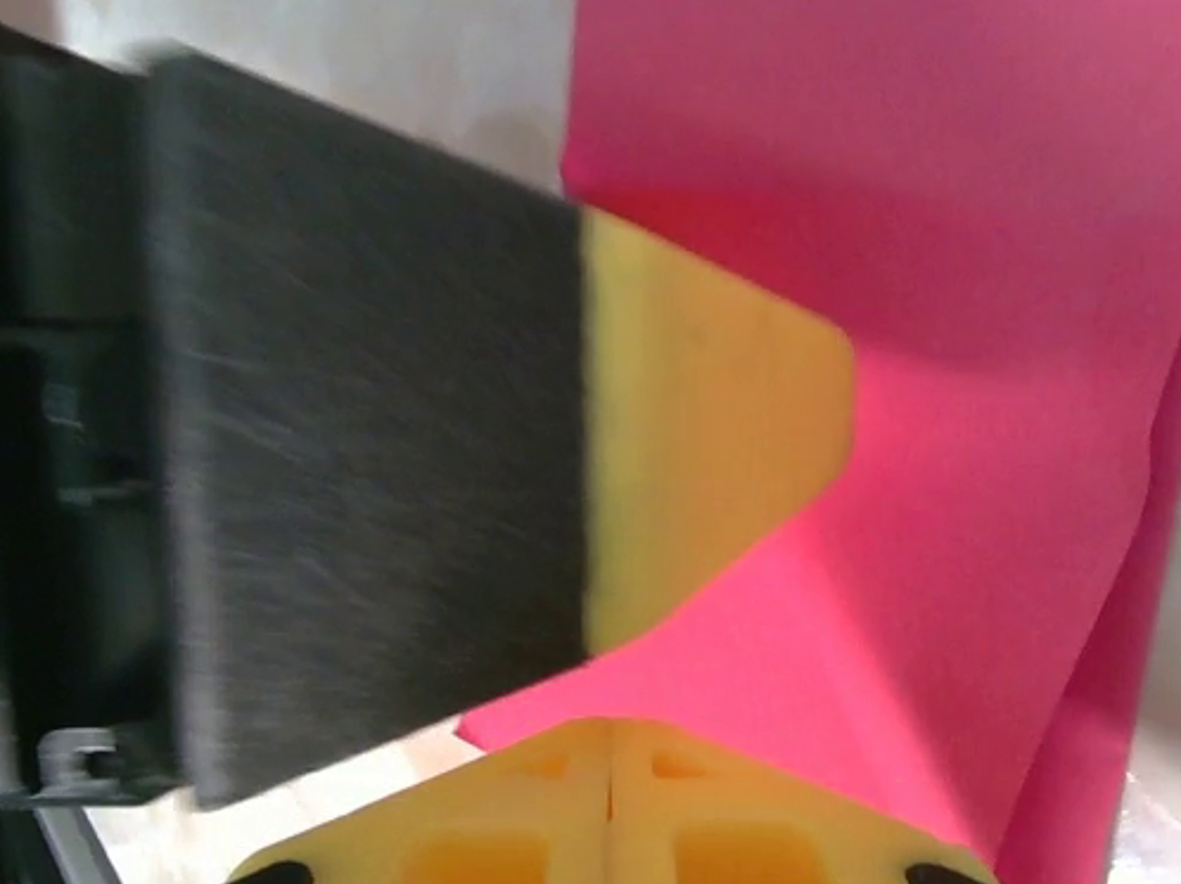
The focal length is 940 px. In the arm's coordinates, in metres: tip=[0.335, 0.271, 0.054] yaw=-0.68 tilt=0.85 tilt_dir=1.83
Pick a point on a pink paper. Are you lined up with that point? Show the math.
Pink paper: pixel (928, 81)
Spot straight below the gripper: (827, 678)
Error right in the image ≈ 0.016 m
Error up in the image ≈ 0.075 m
Image right, in the arm's axes = (cos(yaw), sin(yaw)) = (cos(-0.68), sin(-0.68)) = (0.778, -0.629)
Image up, in the arm's axes = (-sin(yaw), cos(yaw)) = (0.629, 0.778)
Move = error right * image right + error up * image up = 0.016 * (0.778, -0.629) + 0.075 * (0.629, 0.778) = (0.060, 0.048) m
New position = tip + move = (0.335, 0.271) + (0.060, 0.048) = (0.395, 0.319) m
Distance to move = sqrt(0.060^2 + 0.048^2) = 0.077 m
Lined up (within 0.02 m)? 0.077 >= 0.02, so no
